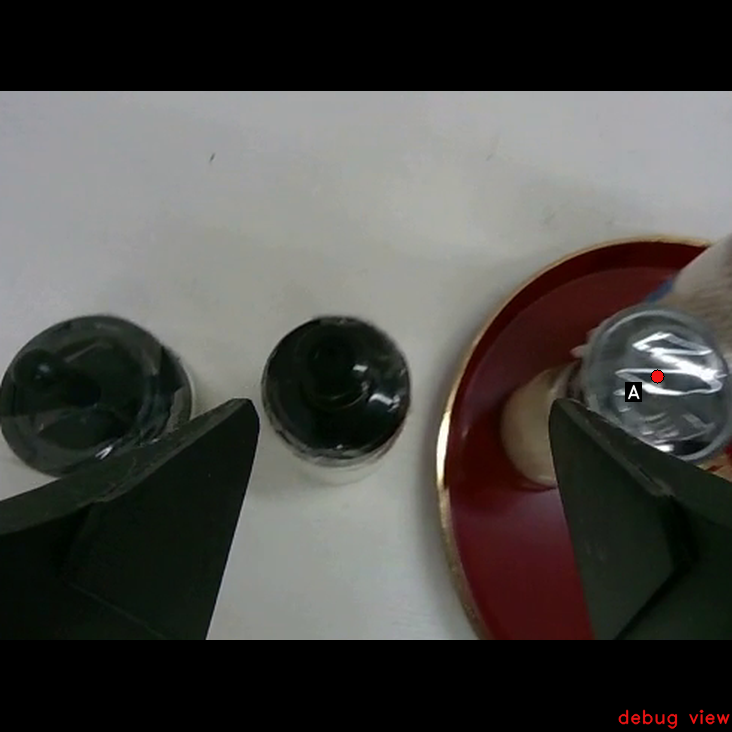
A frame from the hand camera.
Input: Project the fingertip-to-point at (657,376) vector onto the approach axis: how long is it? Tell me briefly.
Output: 4.6 centimeters in the pointing direction.
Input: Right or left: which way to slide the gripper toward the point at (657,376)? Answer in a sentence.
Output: Pretty sure it's right.
